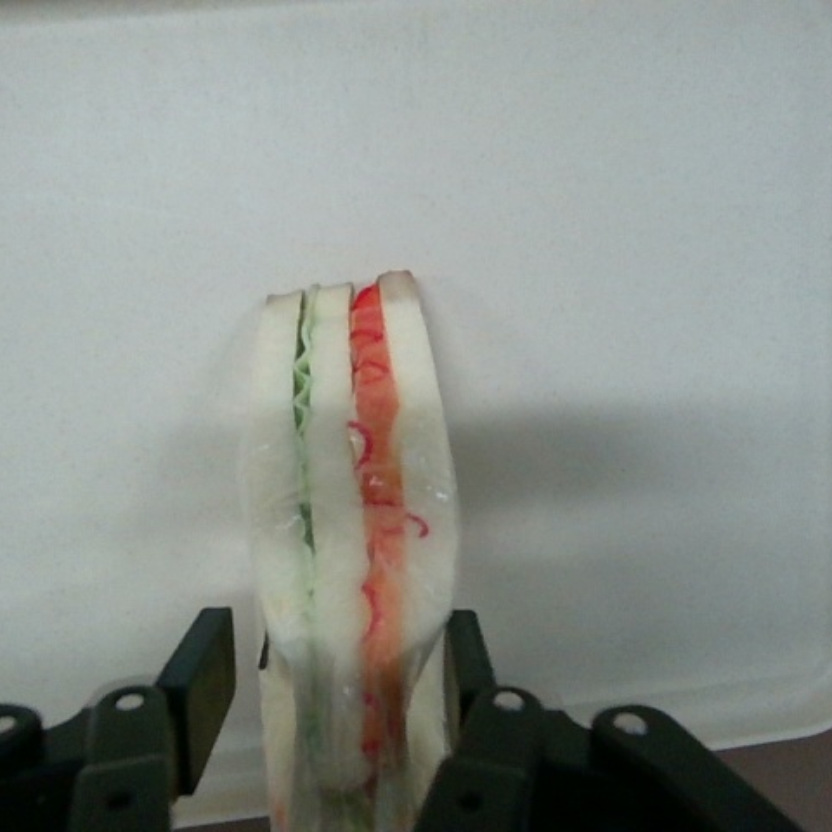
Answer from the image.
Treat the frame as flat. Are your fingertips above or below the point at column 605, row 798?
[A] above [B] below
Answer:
[A] above
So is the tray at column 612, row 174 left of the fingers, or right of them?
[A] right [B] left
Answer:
[A] right
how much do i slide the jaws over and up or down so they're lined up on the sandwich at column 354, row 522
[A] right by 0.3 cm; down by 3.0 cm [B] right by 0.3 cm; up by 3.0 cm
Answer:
[B] right by 0.3 cm; up by 3.0 cm
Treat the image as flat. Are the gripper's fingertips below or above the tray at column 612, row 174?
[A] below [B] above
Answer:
[A] below
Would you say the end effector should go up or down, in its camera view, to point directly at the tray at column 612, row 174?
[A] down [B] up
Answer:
[B] up
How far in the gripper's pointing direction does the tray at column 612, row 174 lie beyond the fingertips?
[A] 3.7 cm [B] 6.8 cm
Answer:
[B] 6.8 cm
